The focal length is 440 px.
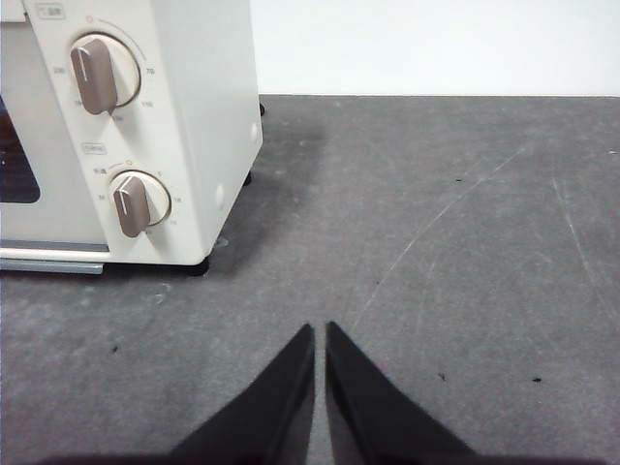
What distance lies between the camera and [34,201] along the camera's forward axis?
27.7 cm

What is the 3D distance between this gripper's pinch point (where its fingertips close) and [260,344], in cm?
15.5

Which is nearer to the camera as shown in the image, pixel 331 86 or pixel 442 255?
pixel 442 255

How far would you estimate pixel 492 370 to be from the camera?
0.250 m

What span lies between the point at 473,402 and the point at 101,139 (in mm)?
248

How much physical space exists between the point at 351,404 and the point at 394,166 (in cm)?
41.6

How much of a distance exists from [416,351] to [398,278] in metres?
0.068

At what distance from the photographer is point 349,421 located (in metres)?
0.080

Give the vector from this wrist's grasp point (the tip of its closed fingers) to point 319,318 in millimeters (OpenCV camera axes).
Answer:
(0, 27, 163)

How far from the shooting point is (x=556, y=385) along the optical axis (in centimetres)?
24.2

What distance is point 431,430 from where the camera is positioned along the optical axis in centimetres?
7.1

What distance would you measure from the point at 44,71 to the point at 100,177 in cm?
6.2

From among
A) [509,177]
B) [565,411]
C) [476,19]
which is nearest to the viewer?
[565,411]

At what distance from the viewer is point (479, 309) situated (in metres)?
0.291

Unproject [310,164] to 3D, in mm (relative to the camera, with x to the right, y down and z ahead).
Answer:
(-8, -74, 482)

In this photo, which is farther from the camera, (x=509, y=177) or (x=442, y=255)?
(x=509, y=177)

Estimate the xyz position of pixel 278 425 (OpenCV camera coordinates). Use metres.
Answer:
(-0.006, 0.032, 0.072)

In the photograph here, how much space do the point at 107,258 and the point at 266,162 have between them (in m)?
0.232

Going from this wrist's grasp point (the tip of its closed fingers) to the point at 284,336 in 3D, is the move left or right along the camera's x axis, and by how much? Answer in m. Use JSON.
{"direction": "left", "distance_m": 0.022}

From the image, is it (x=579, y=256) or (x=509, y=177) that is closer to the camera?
(x=579, y=256)

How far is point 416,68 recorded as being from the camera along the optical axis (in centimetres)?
65.7

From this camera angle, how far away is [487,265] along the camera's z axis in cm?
33.0

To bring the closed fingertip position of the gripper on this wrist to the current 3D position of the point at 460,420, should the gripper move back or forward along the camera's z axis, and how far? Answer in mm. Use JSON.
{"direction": "forward", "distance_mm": 101}

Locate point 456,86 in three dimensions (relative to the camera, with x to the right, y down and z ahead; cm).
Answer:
(21.2, -22.0, 66.7)

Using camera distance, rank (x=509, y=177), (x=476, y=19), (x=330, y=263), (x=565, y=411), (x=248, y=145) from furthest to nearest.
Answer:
(x=476, y=19) > (x=509, y=177) > (x=248, y=145) > (x=330, y=263) > (x=565, y=411)

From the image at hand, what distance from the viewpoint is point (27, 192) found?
0.273 meters

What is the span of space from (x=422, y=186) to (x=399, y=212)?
5.8 centimetres
